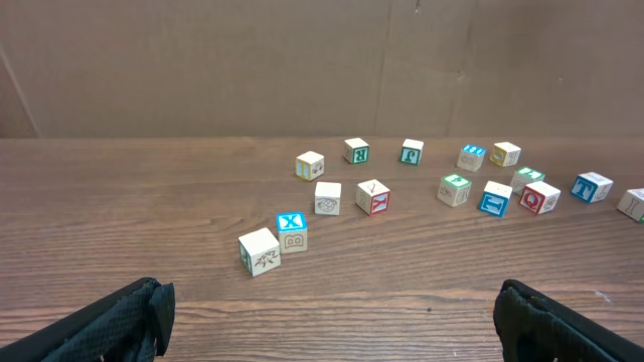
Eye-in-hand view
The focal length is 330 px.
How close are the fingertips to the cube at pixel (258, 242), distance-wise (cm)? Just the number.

23.0

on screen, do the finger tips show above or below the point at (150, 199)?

below

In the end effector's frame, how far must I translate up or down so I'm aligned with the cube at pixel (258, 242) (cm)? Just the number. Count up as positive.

-11.9

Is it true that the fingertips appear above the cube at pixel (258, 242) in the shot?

no

